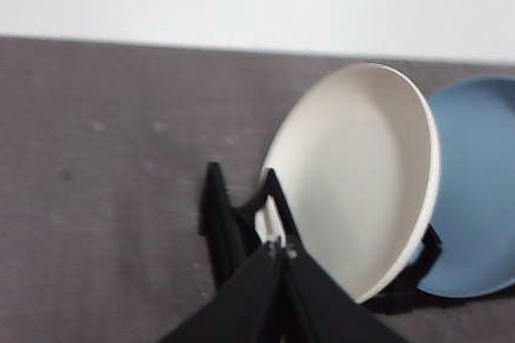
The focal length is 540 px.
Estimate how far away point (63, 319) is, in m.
0.401
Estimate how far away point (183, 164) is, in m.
0.571
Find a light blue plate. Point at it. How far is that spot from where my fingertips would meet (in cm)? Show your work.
Where the fingertips would meet: at (280, 254), depth ≈ 13.3 cm
Light blue plate: at (512, 189), depth ≈ 45.3 cm
Forward = object depth − fingertip depth = 45.3 − 13.3 = 32.0 cm
Right of the fingertips ≈ 19.3 cm
Down from the fingertips ≈ 1.0 cm
Total distance = √(forward² + right² + down²) = √(32.0² + 19.3² + 1.0²) = 37.4 cm
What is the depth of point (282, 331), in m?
0.119
